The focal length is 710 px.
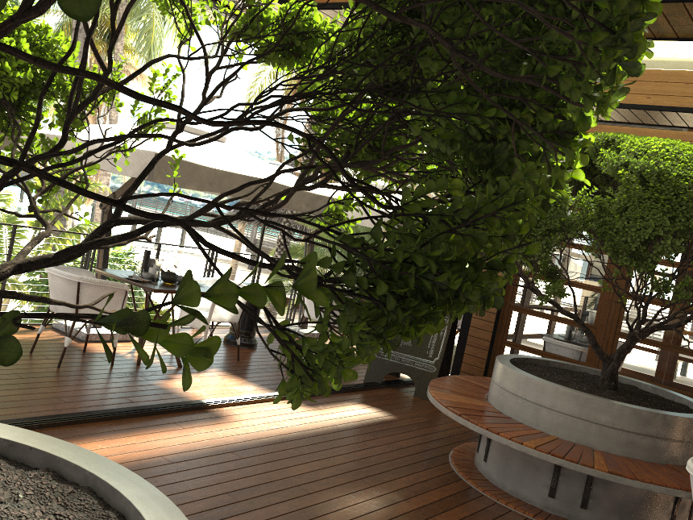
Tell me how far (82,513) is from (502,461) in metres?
3.92

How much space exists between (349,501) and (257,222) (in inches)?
843

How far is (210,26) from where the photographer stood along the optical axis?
2.27 metres

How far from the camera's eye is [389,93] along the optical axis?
1.84 m

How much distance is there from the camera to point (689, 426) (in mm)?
4791

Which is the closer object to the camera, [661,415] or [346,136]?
[346,136]

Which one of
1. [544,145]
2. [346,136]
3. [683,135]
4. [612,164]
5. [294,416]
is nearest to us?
[544,145]

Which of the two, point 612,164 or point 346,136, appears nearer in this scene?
point 346,136

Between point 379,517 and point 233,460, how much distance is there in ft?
3.40

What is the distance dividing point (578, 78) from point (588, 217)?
3.43 m

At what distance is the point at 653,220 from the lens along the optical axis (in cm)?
409

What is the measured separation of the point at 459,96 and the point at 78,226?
12.2 metres

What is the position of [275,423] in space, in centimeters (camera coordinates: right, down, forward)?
(-55, 128, 562)

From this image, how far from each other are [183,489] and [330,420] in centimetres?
216

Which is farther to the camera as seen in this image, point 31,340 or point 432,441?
point 31,340

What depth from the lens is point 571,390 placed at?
4.87m

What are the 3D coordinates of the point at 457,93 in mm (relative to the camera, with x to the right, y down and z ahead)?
(180, -271, 1154)

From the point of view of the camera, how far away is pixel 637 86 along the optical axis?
18.2 ft

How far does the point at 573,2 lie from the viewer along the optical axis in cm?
79

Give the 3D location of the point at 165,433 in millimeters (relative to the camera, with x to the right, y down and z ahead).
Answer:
(-1229, 1176, 4871)

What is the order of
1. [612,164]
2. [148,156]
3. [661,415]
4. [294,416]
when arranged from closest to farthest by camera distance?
[612,164], [661,415], [148,156], [294,416]

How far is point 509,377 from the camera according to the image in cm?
526

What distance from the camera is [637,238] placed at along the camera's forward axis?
161 inches
